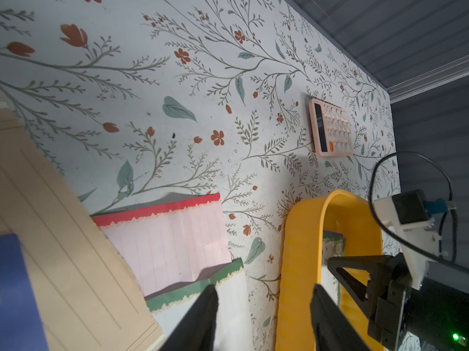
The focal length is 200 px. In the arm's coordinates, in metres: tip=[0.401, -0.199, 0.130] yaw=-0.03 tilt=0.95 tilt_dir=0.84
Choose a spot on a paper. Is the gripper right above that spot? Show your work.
Paper: at (170, 239)
Spot straight below the gripper: (180, 263)
Gap right in the image ~ -0.010 m
Gap up in the image ~ 0.020 m
Image right, in the arm's axes = (cos(yaw), sin(yaw)) = (cos(-0.03), sin(-0.03)) = (1.000, -0.030)
Image up, in the arm's axes = (-sin(yaw), cos(yaw)) = (0.030, 1.000)
Move = gap right * image right + gap up * image up = -0.010 * (1.000, -0.030) + 0.020 * (0.030, 1.000) = (-0.009, 0.020) m
New position = tip + move = (0.401, -0.199) + (-0.009, 0.020) = (0.392, -0.179) m
Length of the move = sqrt((-0.009)**2 + 0.020**2) = 0.022 m
Lined up (within 0.02 m)? 0.022 >= 0.02, so no
